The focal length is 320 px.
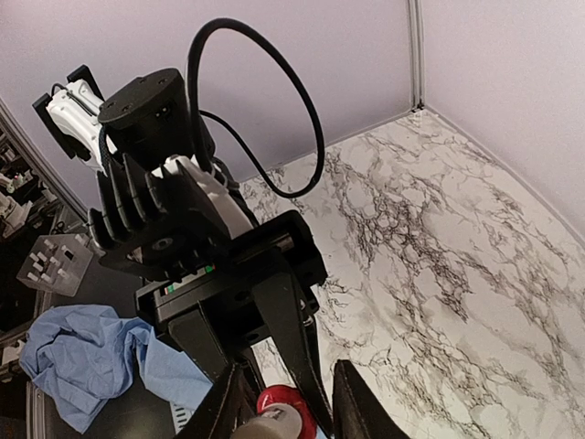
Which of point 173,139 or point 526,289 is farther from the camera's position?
point 526,289

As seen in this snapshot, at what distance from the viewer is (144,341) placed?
0.51 metres

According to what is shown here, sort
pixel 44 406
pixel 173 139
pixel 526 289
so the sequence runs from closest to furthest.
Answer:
pixel 173 139
pixel 526 289
pixel 44 406

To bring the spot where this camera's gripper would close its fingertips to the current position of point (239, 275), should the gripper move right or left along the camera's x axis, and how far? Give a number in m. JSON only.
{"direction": "left", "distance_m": 0.022}

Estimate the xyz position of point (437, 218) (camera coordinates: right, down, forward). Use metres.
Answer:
(0.306, 0.002, 0.582)

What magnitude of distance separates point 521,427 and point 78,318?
855 mm

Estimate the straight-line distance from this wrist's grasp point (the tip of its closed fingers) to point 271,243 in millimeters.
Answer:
74

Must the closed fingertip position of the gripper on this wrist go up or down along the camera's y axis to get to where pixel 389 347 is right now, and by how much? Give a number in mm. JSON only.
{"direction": "down", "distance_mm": 154}

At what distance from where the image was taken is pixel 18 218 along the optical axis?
3.323ft

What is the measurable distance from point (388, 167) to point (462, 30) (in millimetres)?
393

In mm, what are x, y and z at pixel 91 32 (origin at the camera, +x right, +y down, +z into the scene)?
(-399, -382, 491)

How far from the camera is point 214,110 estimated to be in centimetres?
71.5

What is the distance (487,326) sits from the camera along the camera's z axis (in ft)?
1.37

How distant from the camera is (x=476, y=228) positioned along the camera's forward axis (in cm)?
54.1

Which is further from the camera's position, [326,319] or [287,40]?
[287,40]

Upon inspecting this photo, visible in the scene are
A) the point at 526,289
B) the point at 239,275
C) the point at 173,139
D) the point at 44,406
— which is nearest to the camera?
the point at 239,275

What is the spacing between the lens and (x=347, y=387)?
0.07 meters

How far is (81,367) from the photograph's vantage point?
514 millimetres

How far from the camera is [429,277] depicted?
1.663 feet

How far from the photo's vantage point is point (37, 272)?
71.5 centimetres

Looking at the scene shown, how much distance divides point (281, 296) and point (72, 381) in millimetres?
656

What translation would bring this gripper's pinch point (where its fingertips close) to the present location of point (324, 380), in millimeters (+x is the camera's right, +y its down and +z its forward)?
(61, 202, 348)

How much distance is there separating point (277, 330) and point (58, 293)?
861mm

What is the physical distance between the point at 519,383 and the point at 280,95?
784 mm

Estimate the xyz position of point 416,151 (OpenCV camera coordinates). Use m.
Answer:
(0.324, -0.161, 0.719)

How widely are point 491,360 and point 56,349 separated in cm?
85.2

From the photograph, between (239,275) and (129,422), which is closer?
(239,275)
